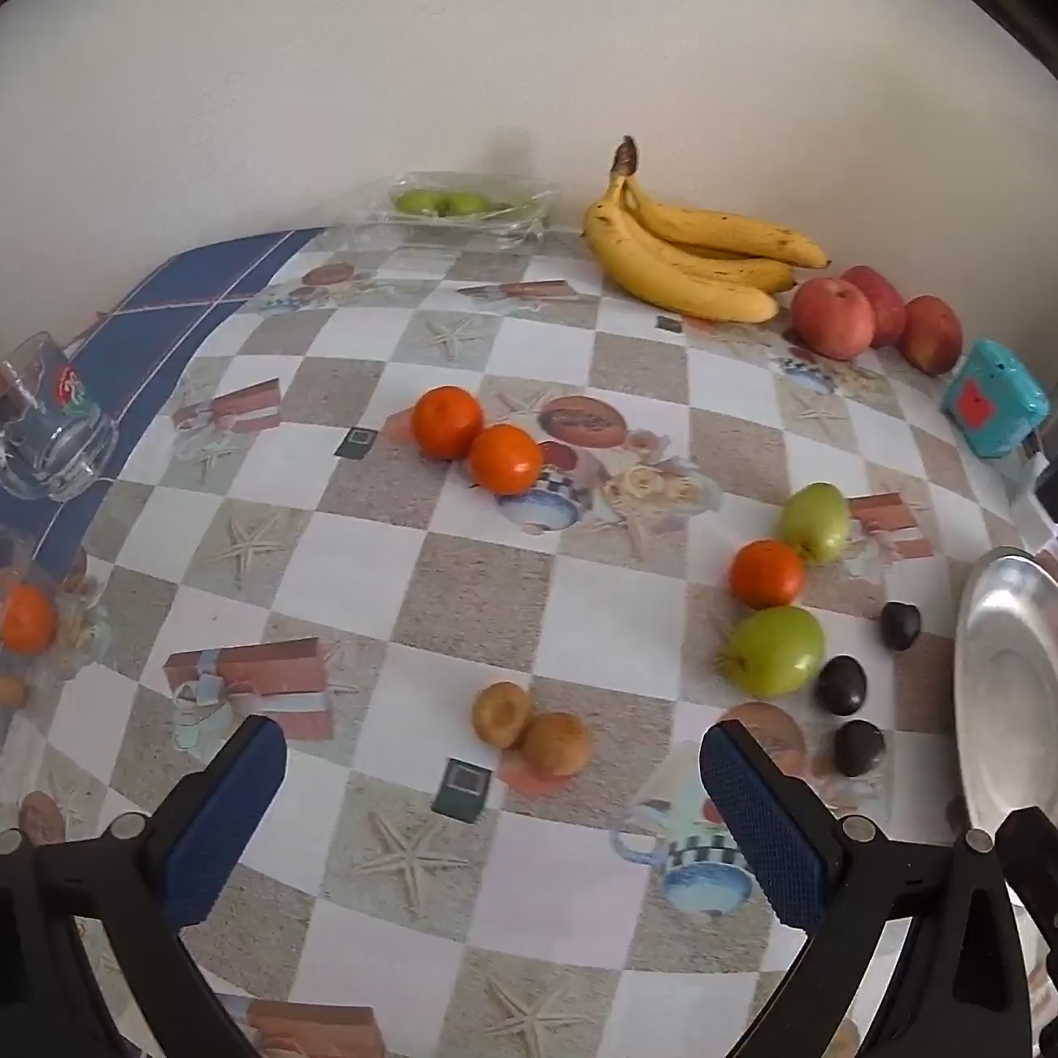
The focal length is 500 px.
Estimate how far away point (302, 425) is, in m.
0.289
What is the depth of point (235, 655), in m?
0.221
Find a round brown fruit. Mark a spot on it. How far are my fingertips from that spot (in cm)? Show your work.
Where the fingertips would meet: at (488, 703), depth ≈ 13.1 cm
Round brown fruit: at (500, 714), depth ≈ 18.7 cm
Ahead = object depth - fingertip depth = 18.7 - 13.1 = 5.6 cm
Right of the fingertips ≈ 0.5 cm
Down from the fingertips ≈ 2.0 cm
Straight-line distance = √(ahead² + right² + down²) = √(5.6² + 0.5² + 2.0²) = 6.0 cm
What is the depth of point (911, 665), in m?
0.199
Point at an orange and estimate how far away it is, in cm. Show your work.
Pixel: (446, 417)
Edges: (411, 422), (483, 422)
Span in the image = 483 - 411 = 72 px
True span ≈ 3.7 cm
Distance = focal length · true span / span in the image = 500 · 3.7 / 72 = 25.7 cm
